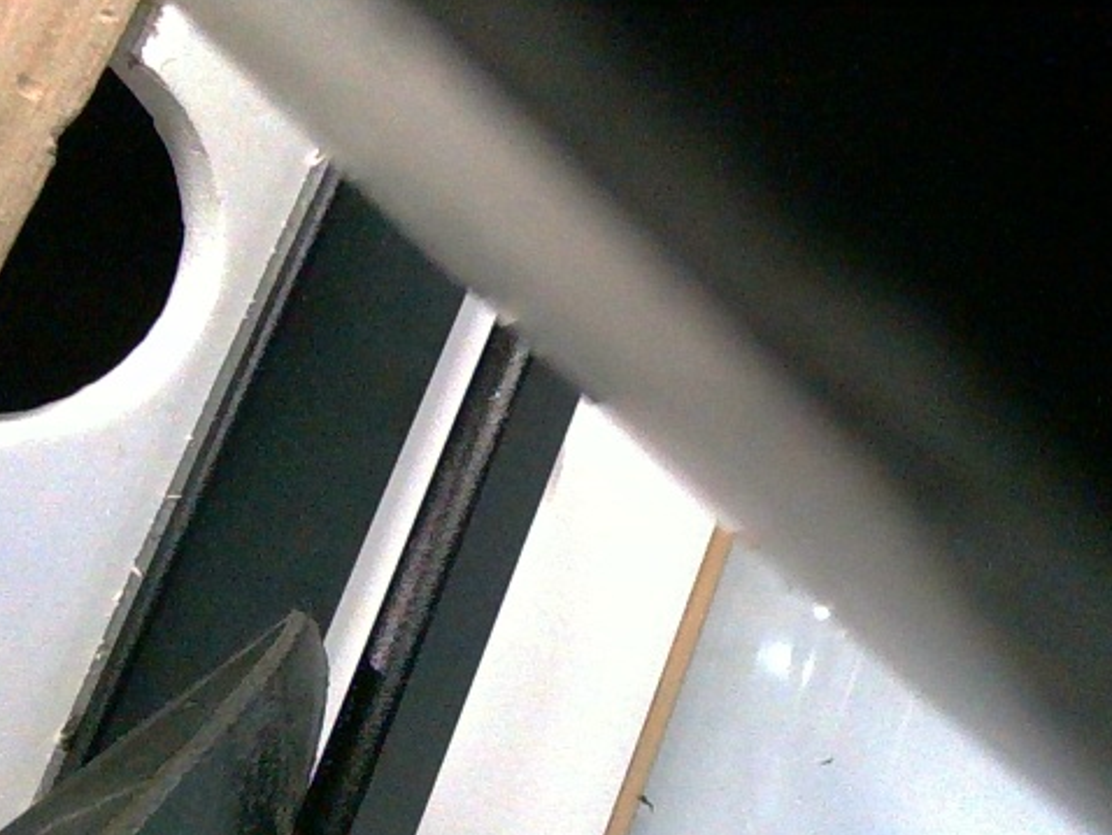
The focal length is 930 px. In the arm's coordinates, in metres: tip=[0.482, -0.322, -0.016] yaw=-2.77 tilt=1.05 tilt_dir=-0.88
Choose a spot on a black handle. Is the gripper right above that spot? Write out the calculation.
Black handle: pixel (429, 608)
Spot straight below the gripper: (926, 785)
Error right in the image: about -0.018 m
Error up in the image: about 0.002 m
Image right, in the arm's axes = (cos(yaw), sin(yaw)) = (cos(-2.77), sin(-2.77)) = (-0.932, -0.363)
Image up, in the arm's axes = (-sin(yaw), cos(yaw)) = (0.363, -0.932)
Move = error right * image right + error up * image up = -0.018 * (-0.932, -0.363) + 0.002 * (0.363, -0.932) = (0.018, 0.005) m
New position = tip + move = (0.482, -0.322) + (0.018, 0.005) = (0.500, -0.317) m
Distance to move = sqrt(0.018^2 + 0.005^2) = 0.019 m
Lined up (within 0.02 m)? 0.019 < 0.02, so yes
